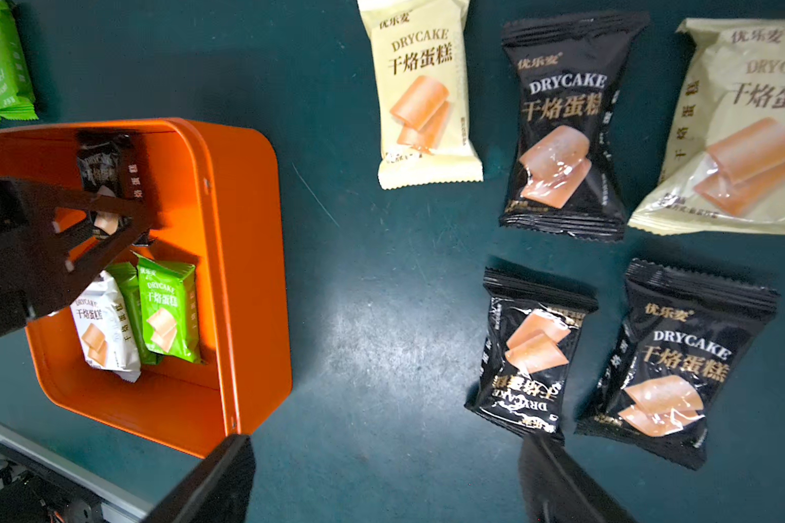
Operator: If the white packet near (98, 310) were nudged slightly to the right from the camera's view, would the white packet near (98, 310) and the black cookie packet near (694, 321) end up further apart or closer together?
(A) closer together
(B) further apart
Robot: A
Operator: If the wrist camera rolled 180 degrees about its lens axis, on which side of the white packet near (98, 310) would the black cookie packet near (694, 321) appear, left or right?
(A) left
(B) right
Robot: A
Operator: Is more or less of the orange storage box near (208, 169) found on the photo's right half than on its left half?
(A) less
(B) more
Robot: A
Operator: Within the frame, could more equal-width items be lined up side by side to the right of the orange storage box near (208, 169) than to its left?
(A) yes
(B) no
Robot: A
